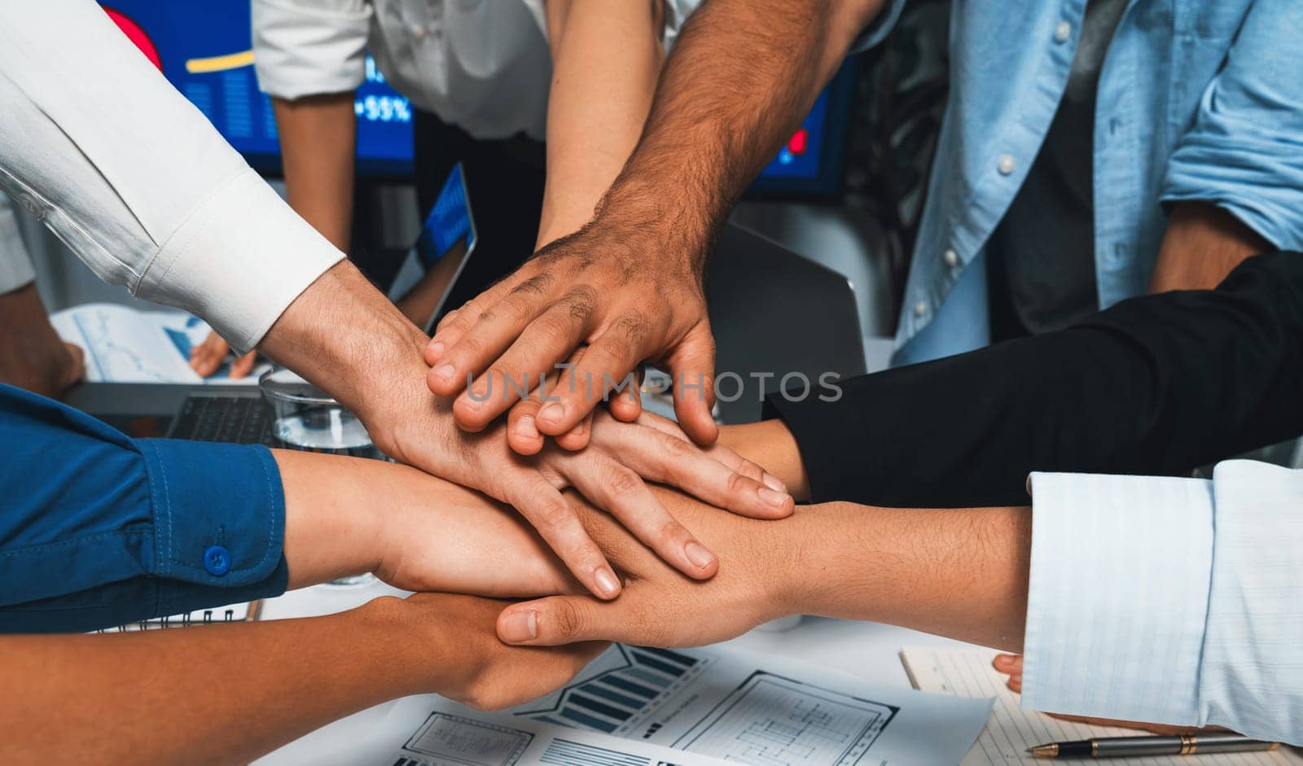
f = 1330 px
### Which object, the white shirt cuff at [1117, 596] or the paper with graph at [138, 345], has more distance to the camera?
paper with graph

### How long is the pen? I need it in metres. Just the number.
0.127

### Would a 0.3 m slot accommodate the white shirt cuff at [1117, 596] widthwise? True or false?
true

### Do you know how wide the pen is? I need it in metres. Just the number.
0.009

### How far are the paper with graph at [138, 345] and the notebook at [195, 618] from each other? I need it in metres. Just the number.
0.487

